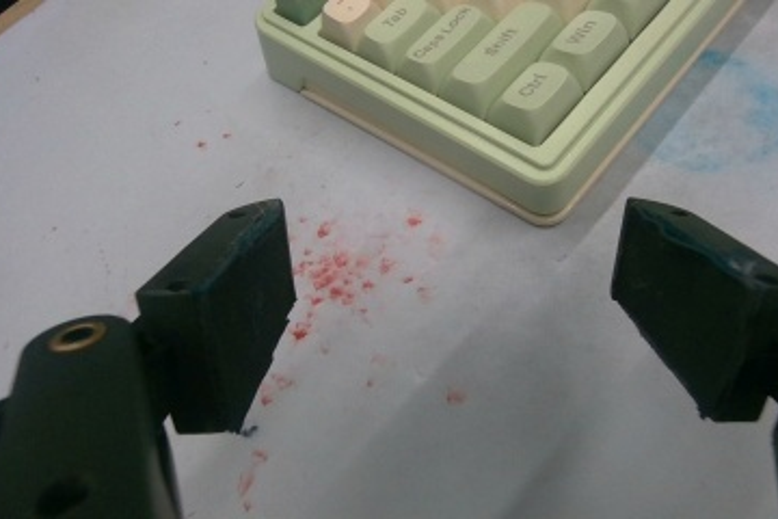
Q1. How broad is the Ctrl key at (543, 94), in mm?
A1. about 22 mm

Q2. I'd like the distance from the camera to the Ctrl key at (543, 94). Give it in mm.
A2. about 127 mm

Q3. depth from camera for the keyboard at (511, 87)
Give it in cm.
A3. about 13.1 cm

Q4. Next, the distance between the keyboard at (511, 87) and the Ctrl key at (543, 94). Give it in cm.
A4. about 1.0 cm

